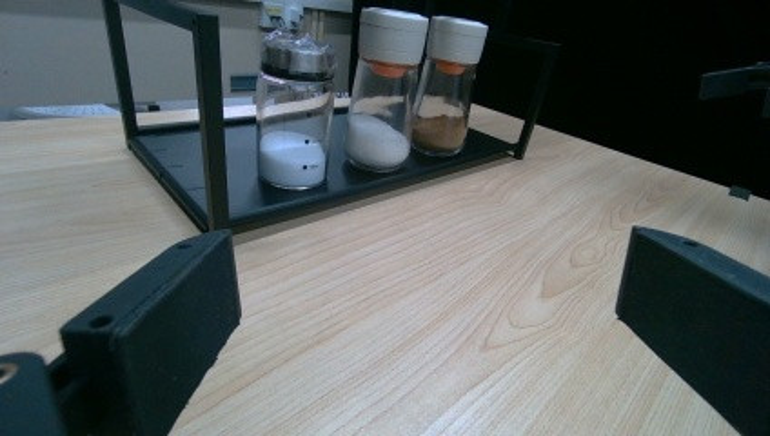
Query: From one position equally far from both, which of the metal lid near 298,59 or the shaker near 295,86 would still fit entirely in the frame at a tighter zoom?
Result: the metal lid
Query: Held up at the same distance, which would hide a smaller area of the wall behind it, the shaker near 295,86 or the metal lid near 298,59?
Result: the metal lid
